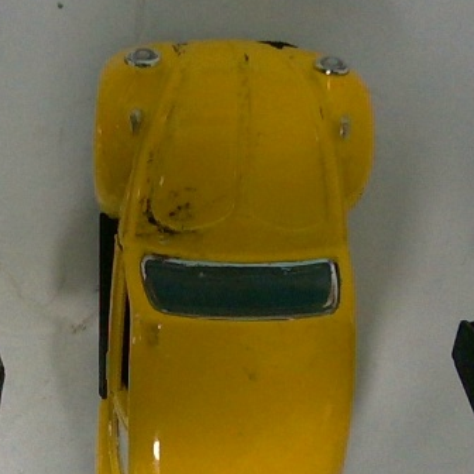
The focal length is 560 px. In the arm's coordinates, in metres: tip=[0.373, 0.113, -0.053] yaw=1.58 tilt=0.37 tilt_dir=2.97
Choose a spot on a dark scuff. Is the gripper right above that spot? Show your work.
Dark scuff: at (167, 212)
Spot straight below the gripper: (202, 342)
Error right in the picture ~ -0.009 m
Error up in the picture ~ 0.026 m
Picture right, in the arm's axes = (cos(yaw), sin(yaw)) = (cos(1.58), sin(1.58)) = (-0.009, 1.000)
Picture up, in the arm's axes = (-sin(yaw), cos(yaw)) = (-1.000, -0.009)
Move = error right * picture right + error up * picture up = -0.009 * (-0.009, 1.000) + 0.026 * (-1.000, -0.009) = (-0.026, -0.009) m
New position = tip + move = (0.373, 0.113) + (-0.026, -0.009) = (0.347, 0.104) m
Length of the move = sqrt((-0.026)**2 + (-0.009)**2) = 0.028 m
Lined up (within 0.02 m)? 0.028 >= 0.02, so no
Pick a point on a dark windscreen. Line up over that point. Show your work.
Dark windscreen: at (237, 288)
Spot straight below the gripper: (202, 342)
Error right in the picture ~ 0.002 m
Error up in the picture ~ 0.015 m
Picture right, in the arm's axes = (cos(yaw), sin(yaw)) = (cos(1.58), sin(1.58)) = (-0.009, 1.000)
Picture up, in the arm's axes = (-sin(yaw), cos(yaw)) = (-1.000, -0.009)
Move = error right * picture right + error up * picture up = 0.002 * (-0.009, 1.000) + 0.015 * (-1.000, -0.009) = (-0.015, 0.002) m
New position = tip + move = (0.373, 0.113) + (-0.015, 0.002) = (0.358, 0.115) m
Length of the move = sqrt((-0.015)**2 + 0.002**2) = 0.015 m
Already lined up (within 0.02 m)? 0.015 < 0.02, so yes
